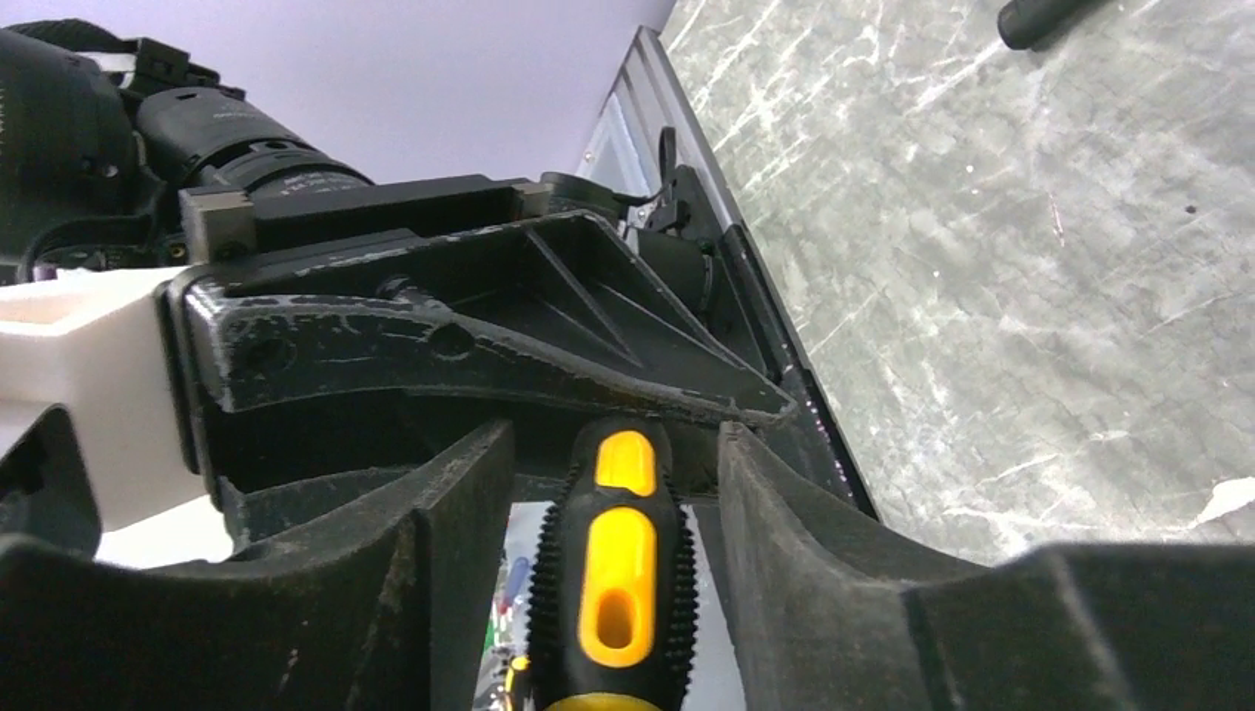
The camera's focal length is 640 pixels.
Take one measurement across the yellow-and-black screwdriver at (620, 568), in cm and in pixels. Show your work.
True span ≈ 2.8 cm
Endpoints: (536, 560), (694, 576)
Span in pixels = sqrt((694 - 536)^2 + (576 - 560)^2) = 159 px
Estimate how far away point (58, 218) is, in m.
0.16
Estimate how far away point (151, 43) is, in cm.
22.2
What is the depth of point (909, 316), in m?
0.28
